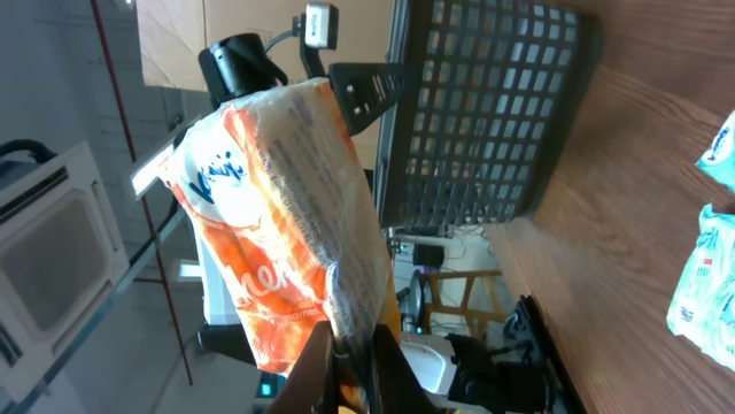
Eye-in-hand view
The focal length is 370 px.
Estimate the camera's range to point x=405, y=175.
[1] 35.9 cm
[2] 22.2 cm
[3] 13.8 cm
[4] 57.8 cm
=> 4
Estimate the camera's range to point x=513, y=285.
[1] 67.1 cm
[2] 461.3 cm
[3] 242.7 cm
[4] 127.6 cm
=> 1
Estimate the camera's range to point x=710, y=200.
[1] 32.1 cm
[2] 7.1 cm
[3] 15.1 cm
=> 1
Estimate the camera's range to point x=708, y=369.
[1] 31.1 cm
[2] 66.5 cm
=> 1
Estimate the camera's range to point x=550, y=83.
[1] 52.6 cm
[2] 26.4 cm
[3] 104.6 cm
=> 1
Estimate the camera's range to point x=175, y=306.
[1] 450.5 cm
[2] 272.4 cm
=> 1
